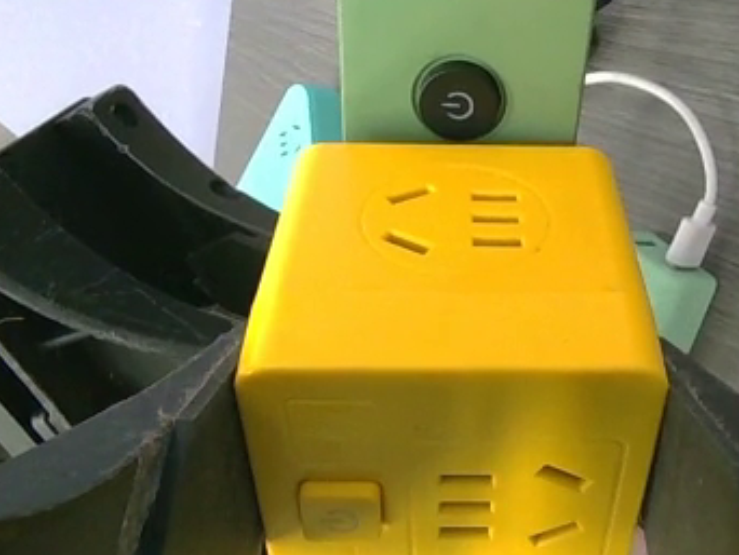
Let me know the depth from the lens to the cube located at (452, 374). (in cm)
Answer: ~11.0 cm
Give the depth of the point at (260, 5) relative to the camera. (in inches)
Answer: ~25.7 in
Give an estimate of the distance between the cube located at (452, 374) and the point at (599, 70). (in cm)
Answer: ~25.6 cm
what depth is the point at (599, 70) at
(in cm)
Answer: ~33.2 cm
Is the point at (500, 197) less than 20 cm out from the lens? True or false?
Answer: true
